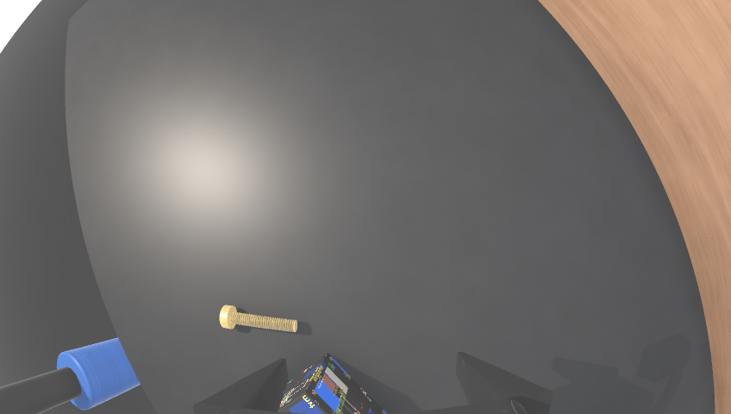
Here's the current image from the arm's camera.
**Question:** In three-dimensional space, how far apart are the spot at <152, 3> and the bolt @ <255, 320>? [centimetres] A rough figure will do.
**Answer:** 50 cm

**Question:** What is the true 3D distance from the spot at <96, 215> to the spot at <215, 197>? [centimetres] A rough figure will do.
**Answer:** 20 cm

**Question:** What distance is there between the spot at <673, 351> and the spot at <476, 51>? [centimetres] A rough figure will do.
**Answer:** 46 cm

